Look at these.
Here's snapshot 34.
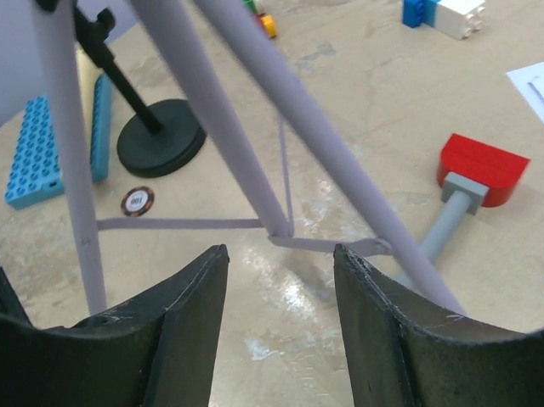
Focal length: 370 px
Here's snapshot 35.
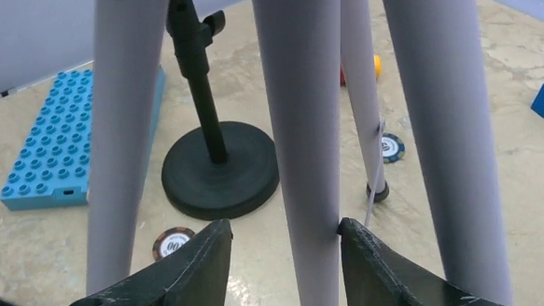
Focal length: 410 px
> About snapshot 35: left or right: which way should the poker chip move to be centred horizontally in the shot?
left
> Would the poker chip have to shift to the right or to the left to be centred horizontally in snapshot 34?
right
